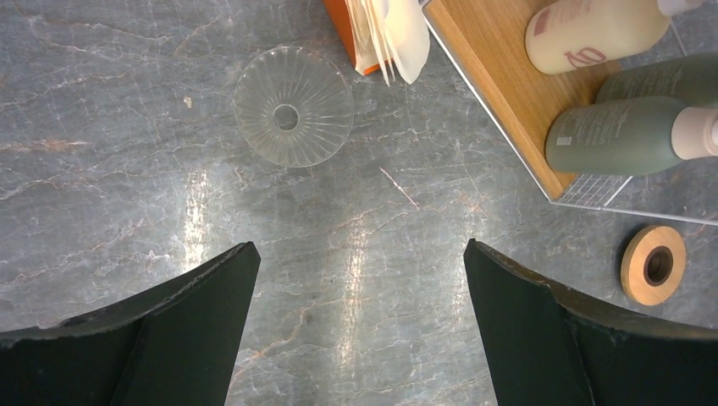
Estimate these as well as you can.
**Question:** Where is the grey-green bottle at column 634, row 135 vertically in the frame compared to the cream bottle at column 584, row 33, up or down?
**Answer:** Down.

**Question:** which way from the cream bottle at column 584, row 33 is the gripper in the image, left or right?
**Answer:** Left.

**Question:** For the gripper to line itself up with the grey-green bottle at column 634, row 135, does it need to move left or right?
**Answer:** Right.

